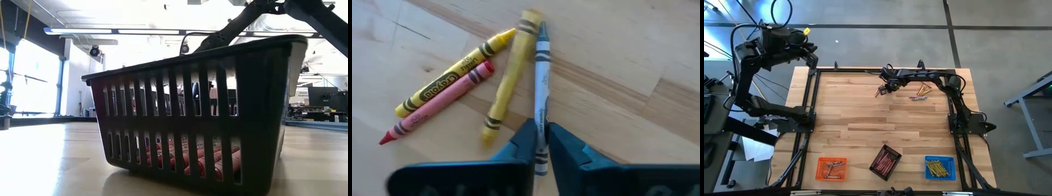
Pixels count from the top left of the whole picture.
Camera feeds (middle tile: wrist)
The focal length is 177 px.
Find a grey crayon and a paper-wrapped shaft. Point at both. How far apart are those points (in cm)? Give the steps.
Grey crayon: at (541, 82), depth ≈ 9.6 cm
Paper-wrapped shaft: at (540, 111), depth ≈ 9.8 cm
Gap in the image plane ≈ 1.6 cm
Depth gap = 9.8 − 9.6 = 0.2 cm
Total distance = √(gap in the image plane² + depth gap²) = √(1.6² + 0.2²) = 1.6 cm
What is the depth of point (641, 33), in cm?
9.1
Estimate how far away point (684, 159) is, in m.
0.096
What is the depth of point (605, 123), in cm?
9.6
